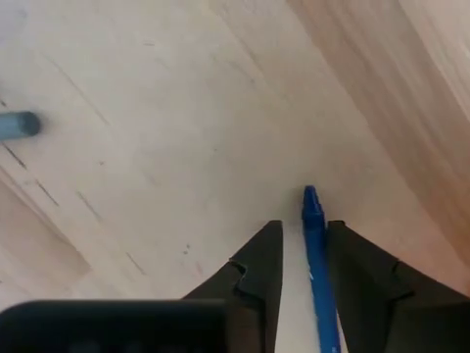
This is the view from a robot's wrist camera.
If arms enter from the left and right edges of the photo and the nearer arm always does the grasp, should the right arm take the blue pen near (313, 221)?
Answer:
yes
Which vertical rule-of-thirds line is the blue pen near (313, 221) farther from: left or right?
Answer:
left
